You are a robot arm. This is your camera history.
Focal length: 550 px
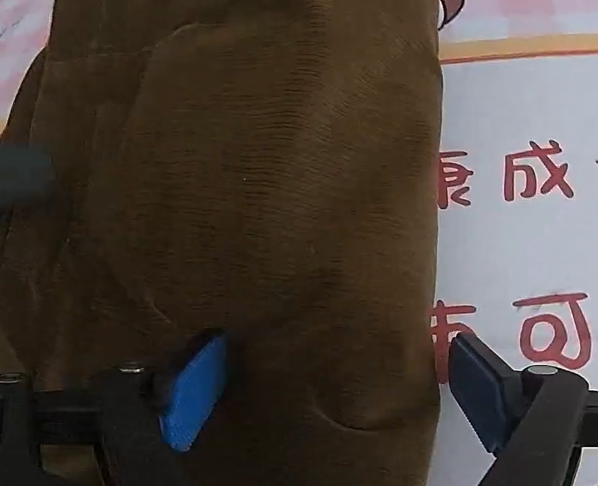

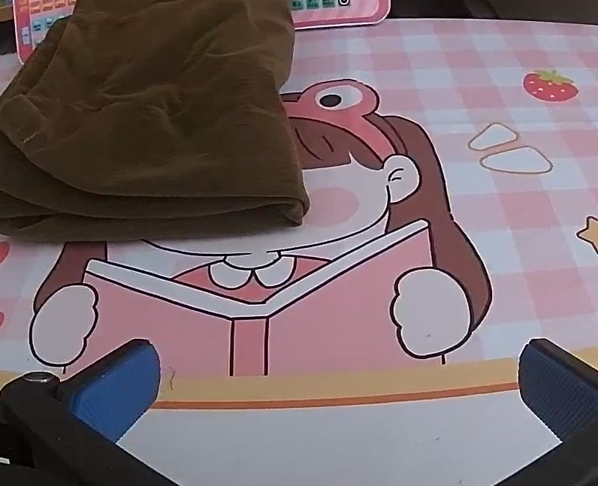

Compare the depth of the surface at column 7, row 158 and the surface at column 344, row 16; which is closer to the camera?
The surface at column 7, row 158
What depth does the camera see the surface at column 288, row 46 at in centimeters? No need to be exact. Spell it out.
Thirty-one centimetres
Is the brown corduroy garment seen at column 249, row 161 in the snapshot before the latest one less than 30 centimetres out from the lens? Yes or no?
Yes
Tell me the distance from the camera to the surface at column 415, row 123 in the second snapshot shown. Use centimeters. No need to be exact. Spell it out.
Thirty-two centimetres
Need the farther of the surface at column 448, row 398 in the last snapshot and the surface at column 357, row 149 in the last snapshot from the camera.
The surface at column 357, row 149 in the last snapshot
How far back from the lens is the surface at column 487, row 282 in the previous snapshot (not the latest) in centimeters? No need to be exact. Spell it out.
Eighteen centimetres
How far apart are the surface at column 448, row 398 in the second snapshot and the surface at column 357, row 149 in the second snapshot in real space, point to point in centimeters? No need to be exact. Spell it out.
Fifteen centimetres
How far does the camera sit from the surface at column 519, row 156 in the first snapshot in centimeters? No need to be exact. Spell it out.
Twenty centimetres
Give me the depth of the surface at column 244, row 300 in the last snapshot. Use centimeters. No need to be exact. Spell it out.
Twenty-four centimetres
